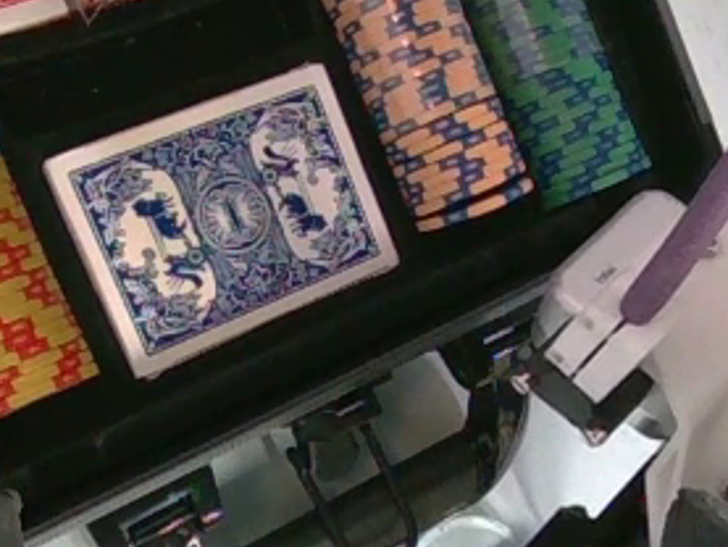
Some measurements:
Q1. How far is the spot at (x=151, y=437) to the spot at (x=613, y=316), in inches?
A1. 5.3 inches

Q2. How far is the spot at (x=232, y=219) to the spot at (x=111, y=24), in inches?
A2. 2.6 inches

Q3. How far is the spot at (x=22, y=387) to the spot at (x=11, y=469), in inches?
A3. 1.1 inches

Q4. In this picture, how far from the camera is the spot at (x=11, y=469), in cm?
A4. 29.4 centimetres

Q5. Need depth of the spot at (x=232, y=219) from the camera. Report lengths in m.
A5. 0.329 metres

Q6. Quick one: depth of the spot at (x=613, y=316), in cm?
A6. 22.7 centimetres

